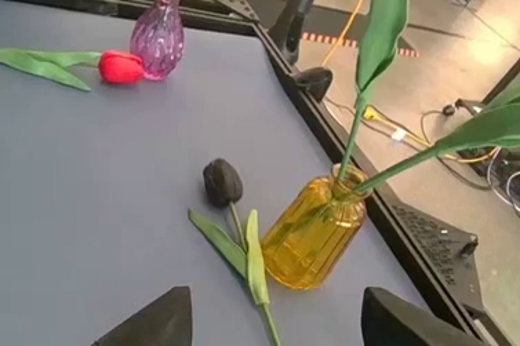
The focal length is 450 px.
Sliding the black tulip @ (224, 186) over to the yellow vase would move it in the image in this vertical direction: down.
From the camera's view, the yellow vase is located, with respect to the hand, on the right.
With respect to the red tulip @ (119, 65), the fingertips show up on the right side of the frame.
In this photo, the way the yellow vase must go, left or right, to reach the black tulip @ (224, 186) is left.
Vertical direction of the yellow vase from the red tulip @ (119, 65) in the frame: down
